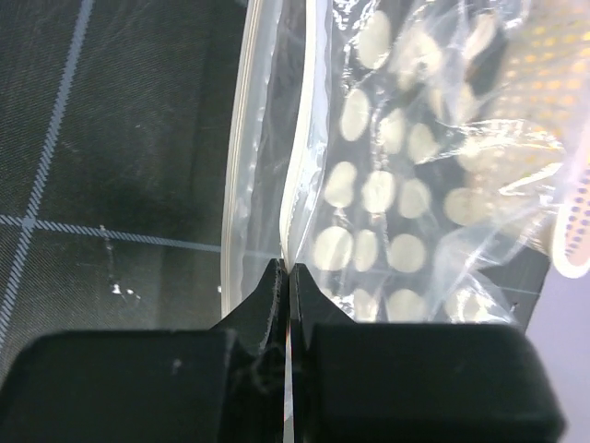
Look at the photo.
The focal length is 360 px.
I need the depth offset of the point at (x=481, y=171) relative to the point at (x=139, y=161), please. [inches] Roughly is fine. 6 in farther.
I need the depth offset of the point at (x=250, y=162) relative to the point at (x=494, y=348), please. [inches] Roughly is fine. 5 in farther.
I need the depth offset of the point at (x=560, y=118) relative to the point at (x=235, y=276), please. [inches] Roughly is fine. 3 in farther.
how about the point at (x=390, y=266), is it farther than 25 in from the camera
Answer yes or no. No
